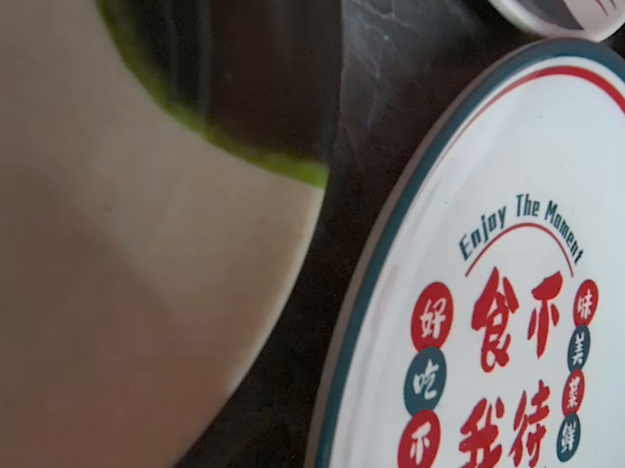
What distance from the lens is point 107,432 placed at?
7.8 cm

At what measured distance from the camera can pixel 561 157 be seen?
15.7 cm

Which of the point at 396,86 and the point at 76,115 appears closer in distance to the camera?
the point at 76,115

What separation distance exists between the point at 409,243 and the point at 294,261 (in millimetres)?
34

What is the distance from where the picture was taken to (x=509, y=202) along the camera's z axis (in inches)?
5.74

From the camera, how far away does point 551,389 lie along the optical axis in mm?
180

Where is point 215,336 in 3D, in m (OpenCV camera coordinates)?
(-0.016, 0.016, 0.086)

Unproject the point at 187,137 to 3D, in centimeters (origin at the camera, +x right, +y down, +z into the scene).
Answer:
(-2.2, -1.6, 9.0)

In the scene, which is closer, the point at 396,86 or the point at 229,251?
the point at 229,251

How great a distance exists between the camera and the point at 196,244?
0.291ft

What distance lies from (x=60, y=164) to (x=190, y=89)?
0.95 inches

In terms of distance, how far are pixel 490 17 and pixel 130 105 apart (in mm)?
119

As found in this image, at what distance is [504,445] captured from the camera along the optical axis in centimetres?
16.3

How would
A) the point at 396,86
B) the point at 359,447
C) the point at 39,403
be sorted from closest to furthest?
the point at 39,403 → the point at 359,447 → the point at 396,86

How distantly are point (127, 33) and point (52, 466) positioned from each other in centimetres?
6.3

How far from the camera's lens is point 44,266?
8.0 cm

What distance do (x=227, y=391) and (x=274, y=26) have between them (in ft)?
0.194

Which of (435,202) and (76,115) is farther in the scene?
(435,202)

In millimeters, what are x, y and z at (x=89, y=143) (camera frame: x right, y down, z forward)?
(-36, -13, 83)

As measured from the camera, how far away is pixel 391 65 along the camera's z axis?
0.432 feet

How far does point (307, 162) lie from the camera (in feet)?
0.305

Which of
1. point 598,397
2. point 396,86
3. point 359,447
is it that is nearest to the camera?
point 359,447

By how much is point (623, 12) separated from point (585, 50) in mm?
46
